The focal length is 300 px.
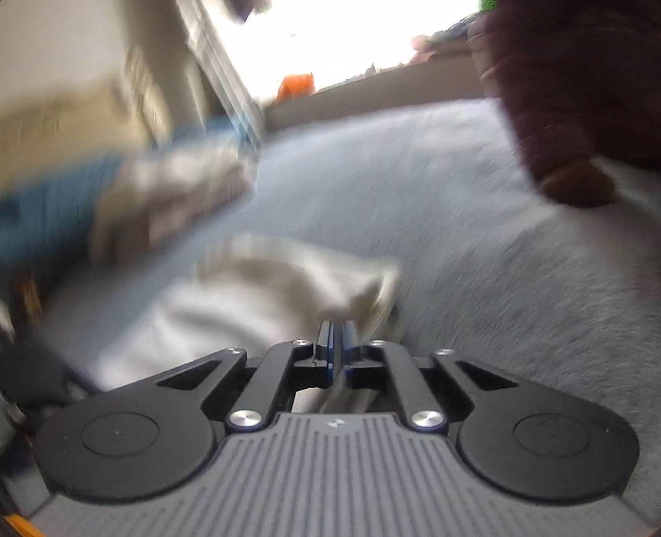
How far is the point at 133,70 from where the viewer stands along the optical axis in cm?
120.5

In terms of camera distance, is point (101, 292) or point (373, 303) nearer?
point (373, 303)

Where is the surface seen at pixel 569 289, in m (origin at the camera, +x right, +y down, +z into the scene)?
(0.151, 0.022, 0.153)

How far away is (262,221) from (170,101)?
1.600 m

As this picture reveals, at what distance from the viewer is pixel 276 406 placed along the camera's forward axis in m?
0.062

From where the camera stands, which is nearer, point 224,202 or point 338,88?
point 224,202

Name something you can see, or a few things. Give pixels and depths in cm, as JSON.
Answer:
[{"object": "white garment", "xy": [288, 281], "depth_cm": 19.2}]

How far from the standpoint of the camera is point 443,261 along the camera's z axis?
0.727 feet

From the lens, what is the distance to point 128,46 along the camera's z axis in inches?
46.07

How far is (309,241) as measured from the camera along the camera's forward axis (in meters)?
0.316

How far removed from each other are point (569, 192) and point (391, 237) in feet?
0.600

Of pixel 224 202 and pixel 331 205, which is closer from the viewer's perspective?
pixel 331 205

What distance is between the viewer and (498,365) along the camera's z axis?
13.7cm

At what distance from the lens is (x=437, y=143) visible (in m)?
0.457

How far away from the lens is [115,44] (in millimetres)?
1090

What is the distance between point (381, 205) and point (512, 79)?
0.758 feet

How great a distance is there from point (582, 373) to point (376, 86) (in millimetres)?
1565

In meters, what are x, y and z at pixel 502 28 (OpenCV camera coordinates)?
(0.208, -0.280, 0.256)
